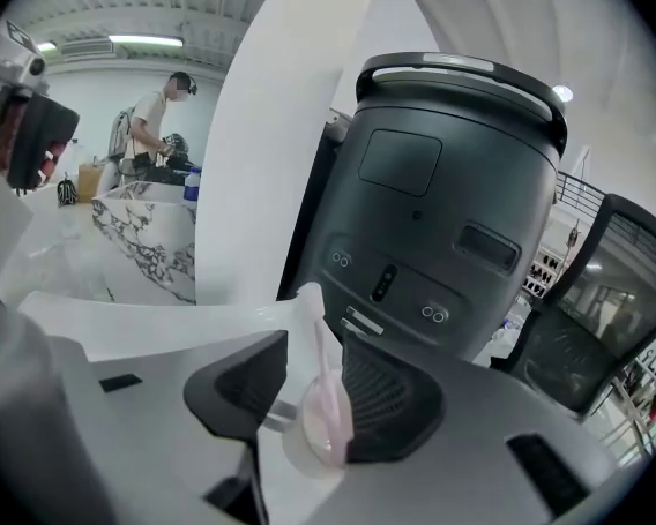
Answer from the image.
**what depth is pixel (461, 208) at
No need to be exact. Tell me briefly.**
The distance between the lens and pixel (461, 208) is 10 in.

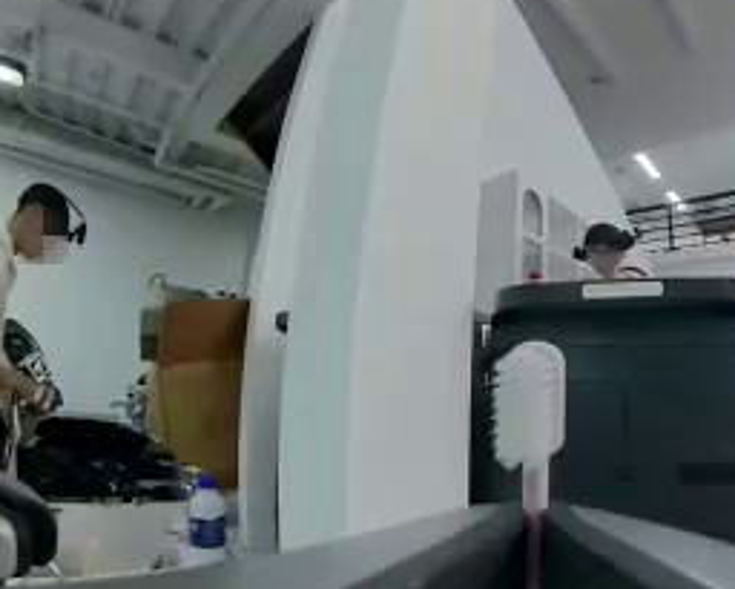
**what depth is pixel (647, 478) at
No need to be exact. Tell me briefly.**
The distance between the lens and pixel (647, 478) is 22 in.

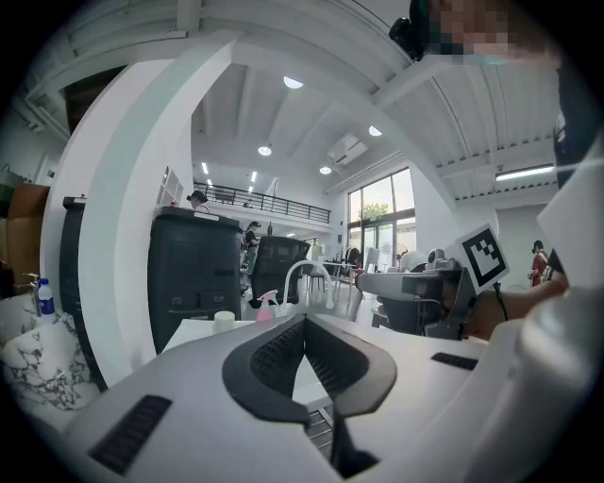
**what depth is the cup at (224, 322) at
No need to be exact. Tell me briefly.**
The distance between the lens and the cup at (224, 322) is 18 in.

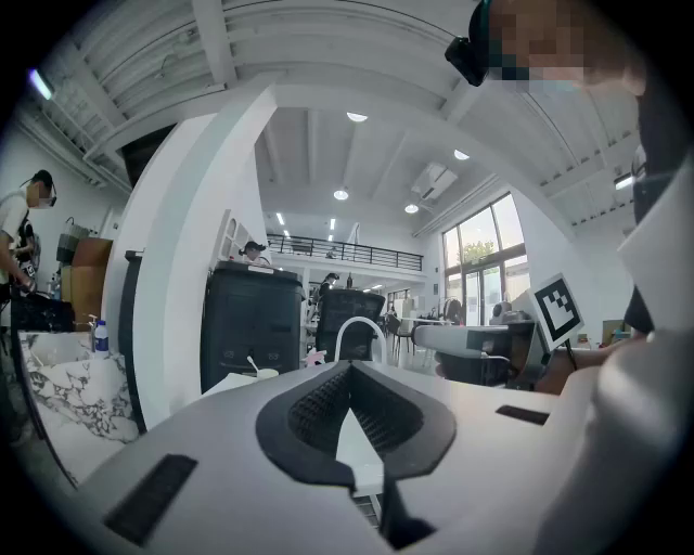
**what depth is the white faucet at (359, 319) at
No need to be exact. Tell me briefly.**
The distance between the lens and the white faucet at (359, 319) is 22 in.

